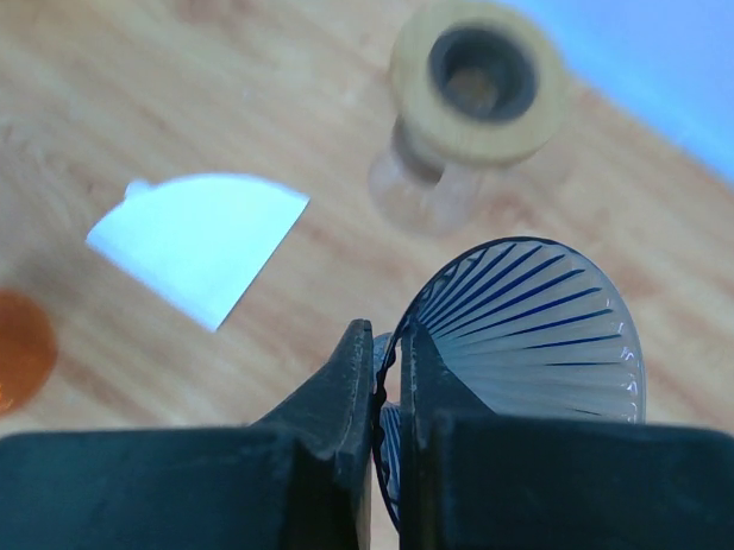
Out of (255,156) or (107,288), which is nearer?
(107,288)

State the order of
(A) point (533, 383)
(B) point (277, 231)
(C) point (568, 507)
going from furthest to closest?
(B) point (277, 231)
(A) point (533, 383)
(C) point (568, 507)

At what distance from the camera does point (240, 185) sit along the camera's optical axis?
1.282 feet

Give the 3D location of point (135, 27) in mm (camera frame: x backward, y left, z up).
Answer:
(-408, 184, 196)

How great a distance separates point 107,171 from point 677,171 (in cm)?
47.3

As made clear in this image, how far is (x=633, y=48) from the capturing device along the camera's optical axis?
0.429 meters

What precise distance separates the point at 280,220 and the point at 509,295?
26.5 centimetres

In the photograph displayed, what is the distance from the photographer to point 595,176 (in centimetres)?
43.2

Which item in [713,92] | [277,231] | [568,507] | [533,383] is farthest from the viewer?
[713,92]

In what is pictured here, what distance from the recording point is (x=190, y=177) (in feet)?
1.272

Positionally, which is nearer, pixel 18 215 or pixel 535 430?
pixel 535 430

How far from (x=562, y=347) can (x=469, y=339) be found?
2.8cm

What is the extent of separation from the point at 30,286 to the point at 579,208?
42.1 cm

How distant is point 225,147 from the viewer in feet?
1.300

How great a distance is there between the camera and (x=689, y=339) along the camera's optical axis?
0.409 metres

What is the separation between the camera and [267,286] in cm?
37.7

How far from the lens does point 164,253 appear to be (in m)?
0.373

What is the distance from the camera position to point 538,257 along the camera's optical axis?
14.7cm

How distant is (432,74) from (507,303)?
16.2 cm

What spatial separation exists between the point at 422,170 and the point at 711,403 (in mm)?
310

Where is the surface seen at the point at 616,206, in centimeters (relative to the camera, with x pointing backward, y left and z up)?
(-42.8, -21.4, 5.9)

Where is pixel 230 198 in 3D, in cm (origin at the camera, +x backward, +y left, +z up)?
(-38.7, 10.2, 5.7)

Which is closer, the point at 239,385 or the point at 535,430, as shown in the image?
the point at 535,430
